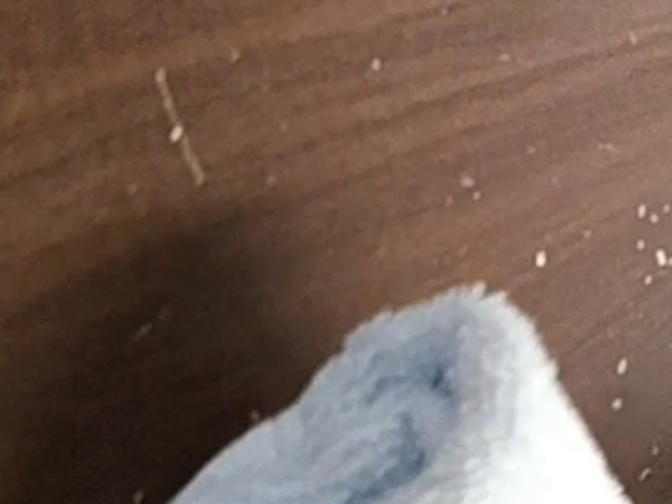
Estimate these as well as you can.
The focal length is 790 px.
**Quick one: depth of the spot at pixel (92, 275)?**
~4.0 in

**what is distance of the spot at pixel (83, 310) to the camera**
~4.0 in

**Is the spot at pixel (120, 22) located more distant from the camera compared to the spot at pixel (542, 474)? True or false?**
true

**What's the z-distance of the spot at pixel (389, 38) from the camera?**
~5.9 in

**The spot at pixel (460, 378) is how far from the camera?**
~3.6 in

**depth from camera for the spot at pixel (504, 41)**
~6.9 in

